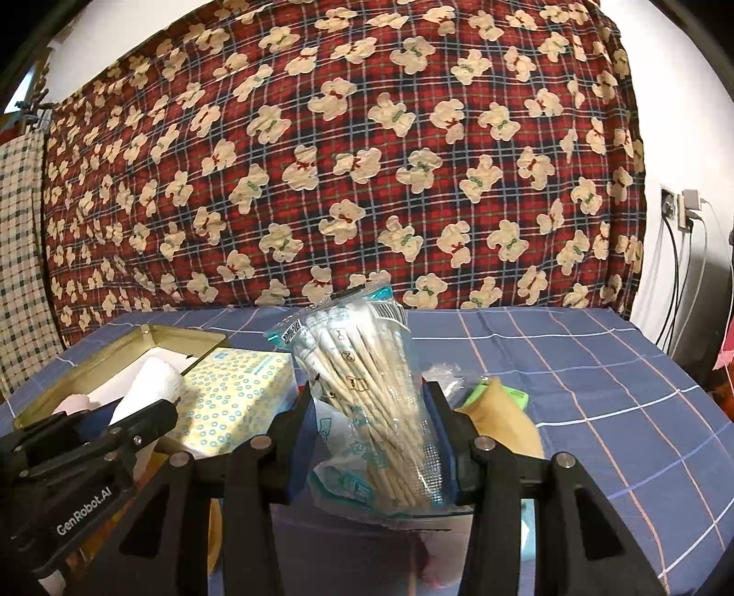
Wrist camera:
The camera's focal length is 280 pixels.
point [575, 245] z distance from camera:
41.2 cm
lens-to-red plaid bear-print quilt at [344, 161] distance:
39.1 cm
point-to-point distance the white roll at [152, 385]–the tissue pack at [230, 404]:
6.4 cm
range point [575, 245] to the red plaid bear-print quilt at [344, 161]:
43.6 cm
